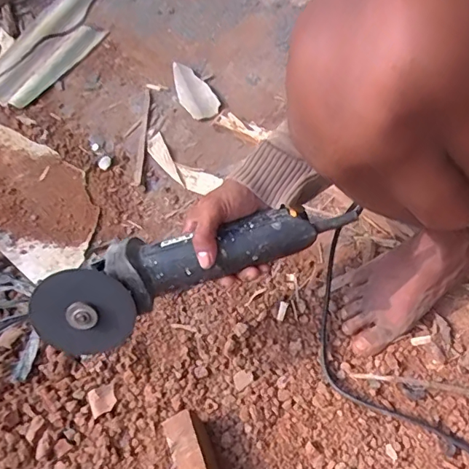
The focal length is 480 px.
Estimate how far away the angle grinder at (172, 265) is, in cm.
49.0
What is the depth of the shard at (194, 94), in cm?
90.4
